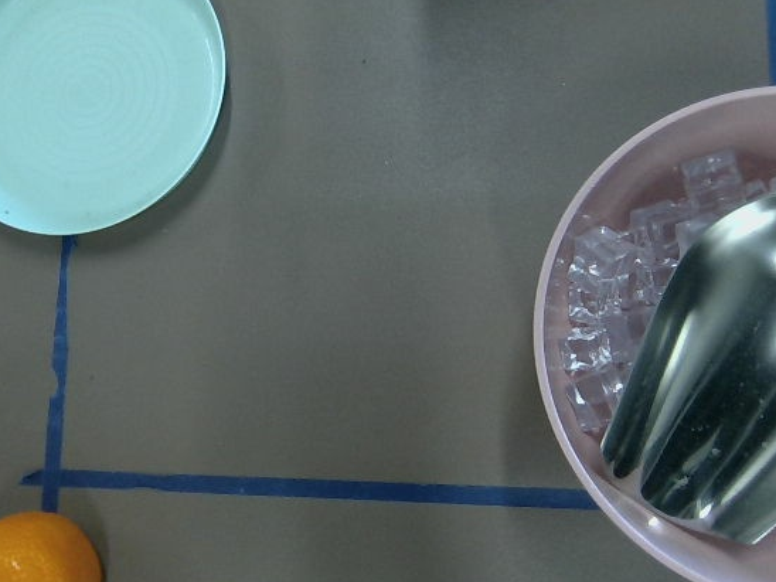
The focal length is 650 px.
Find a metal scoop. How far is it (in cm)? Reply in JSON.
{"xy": [707, 425], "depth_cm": 26.9}
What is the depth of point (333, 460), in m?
0.359
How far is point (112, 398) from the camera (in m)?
0.379
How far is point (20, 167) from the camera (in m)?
0.400
